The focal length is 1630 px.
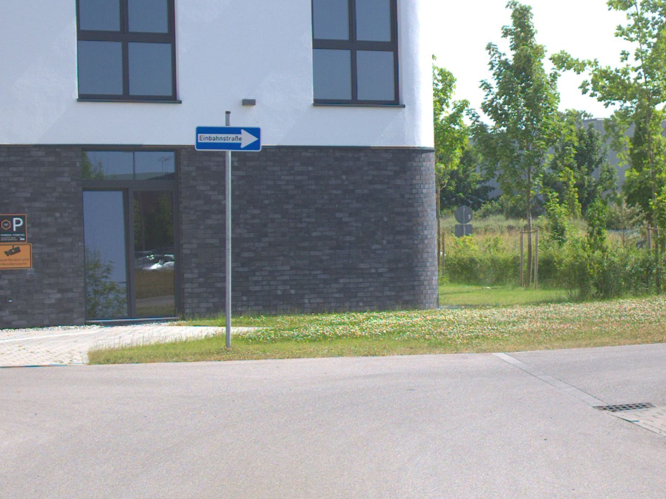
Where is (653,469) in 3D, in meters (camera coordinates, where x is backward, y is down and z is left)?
(-10.61, 1.44, -2.10)

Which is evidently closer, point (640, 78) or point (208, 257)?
point (208, 257)

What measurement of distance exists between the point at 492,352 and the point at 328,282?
27.9 ft

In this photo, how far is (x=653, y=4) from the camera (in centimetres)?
3137

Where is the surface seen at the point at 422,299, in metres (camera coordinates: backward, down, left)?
(-28.58, 0.87, -1.57)

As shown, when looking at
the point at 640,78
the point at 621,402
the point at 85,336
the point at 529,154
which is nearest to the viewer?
the point at 621,402

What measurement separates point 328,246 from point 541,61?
38.3 feet

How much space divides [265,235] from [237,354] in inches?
325

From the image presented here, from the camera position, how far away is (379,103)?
28373 mm

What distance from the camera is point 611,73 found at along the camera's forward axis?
3159 cm

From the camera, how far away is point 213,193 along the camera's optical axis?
88.7 ft

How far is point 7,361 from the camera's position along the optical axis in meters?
19.6

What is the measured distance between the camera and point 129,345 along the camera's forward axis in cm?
2124

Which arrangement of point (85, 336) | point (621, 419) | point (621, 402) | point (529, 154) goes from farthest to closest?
1. point (529, 154)
2. point (85, 336)
3. point (621, 402)
4. point (621, 419)

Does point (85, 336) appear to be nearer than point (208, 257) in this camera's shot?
Yes

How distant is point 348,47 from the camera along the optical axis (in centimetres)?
2816

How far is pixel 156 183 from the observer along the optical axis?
26811 mm

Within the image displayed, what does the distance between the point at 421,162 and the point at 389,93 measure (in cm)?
139

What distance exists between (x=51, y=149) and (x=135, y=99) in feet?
5.43

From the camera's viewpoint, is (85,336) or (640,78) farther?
(640,78)

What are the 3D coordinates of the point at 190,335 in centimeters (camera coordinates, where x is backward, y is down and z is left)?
(-2378, 125, 207)

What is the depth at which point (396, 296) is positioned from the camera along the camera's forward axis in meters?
28.4

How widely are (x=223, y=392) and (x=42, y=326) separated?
10.8m
